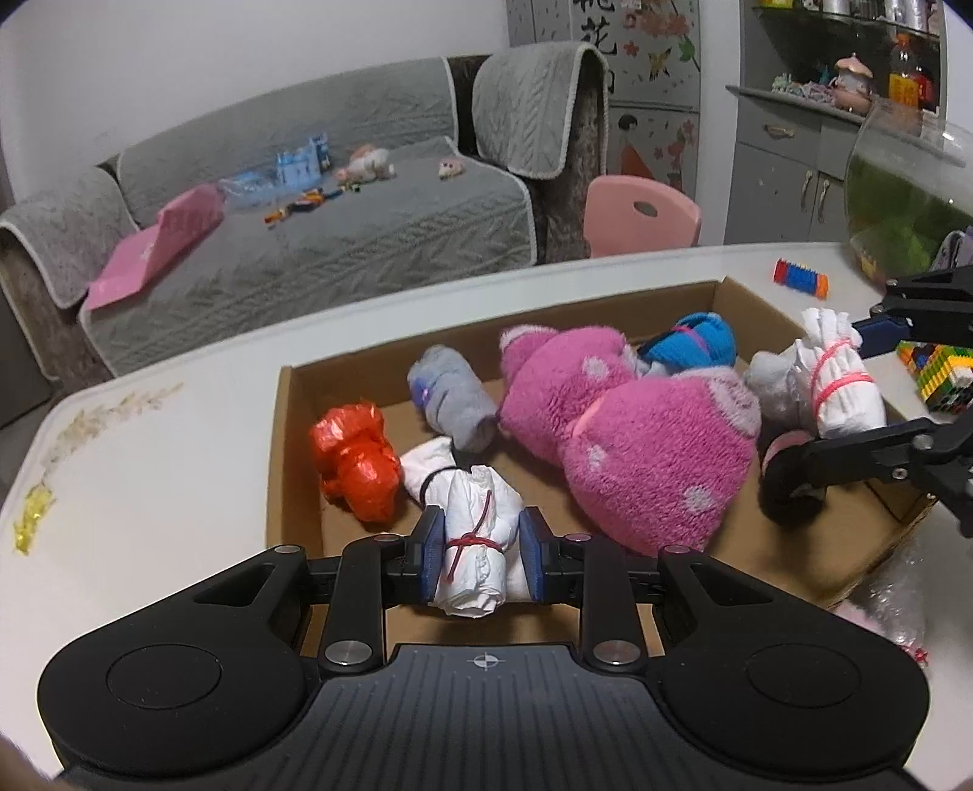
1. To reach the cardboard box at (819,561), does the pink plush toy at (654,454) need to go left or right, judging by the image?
Right.
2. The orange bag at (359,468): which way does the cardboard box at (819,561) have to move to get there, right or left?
Left.
